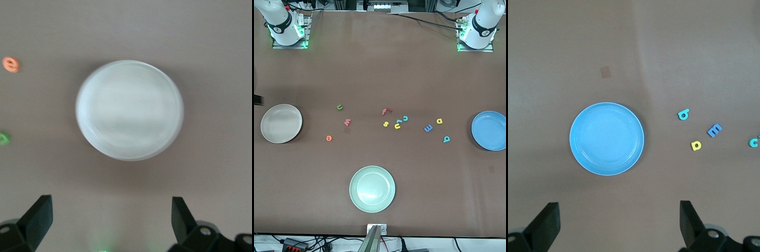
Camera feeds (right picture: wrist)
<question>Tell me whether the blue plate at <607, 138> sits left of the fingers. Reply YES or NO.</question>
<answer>YES</answer>
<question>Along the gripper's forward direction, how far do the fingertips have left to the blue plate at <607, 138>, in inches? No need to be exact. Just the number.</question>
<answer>16</answer>
